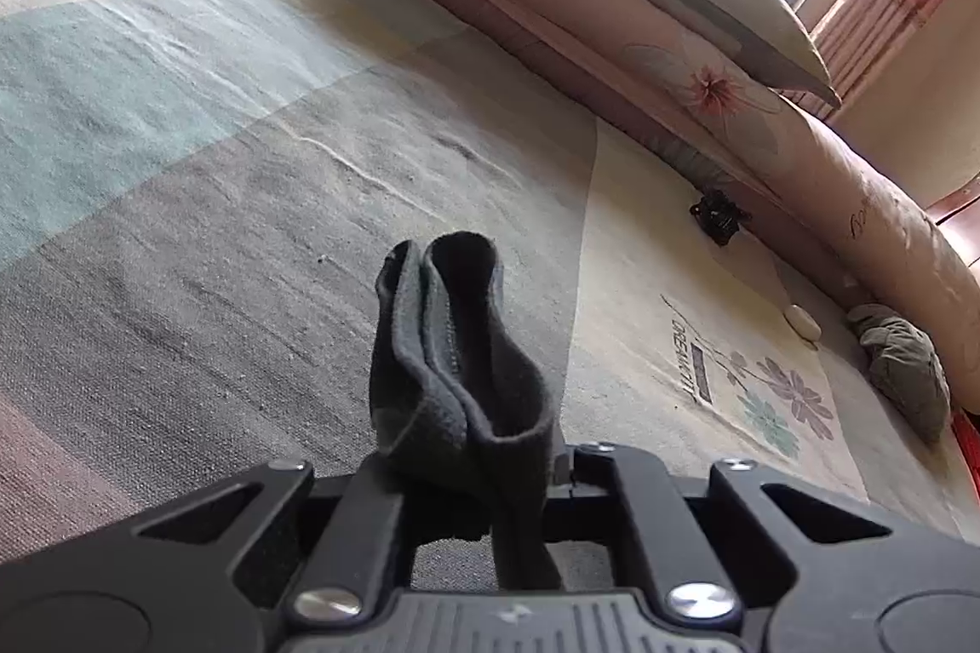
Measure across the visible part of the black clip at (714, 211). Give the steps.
Physical size ≈ 7.0 cm
Edge pixels: (699, 198), (737, 233)
Size in pixels = √((737 - 699)² + (233 - 198)²) = 52 px
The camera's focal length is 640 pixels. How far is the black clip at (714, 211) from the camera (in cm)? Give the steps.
Distance = focal length · physical size / size in pixels = 640 · 7.0 / 52 = 86.2 cm
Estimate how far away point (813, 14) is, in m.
2.29
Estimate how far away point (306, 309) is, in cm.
27.3
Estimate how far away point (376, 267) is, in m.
0.33
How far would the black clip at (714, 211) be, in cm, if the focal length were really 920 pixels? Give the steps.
Distance = focal length · physical size / size in pixels = 920 · 7.0 / 52 = 123.8 cm
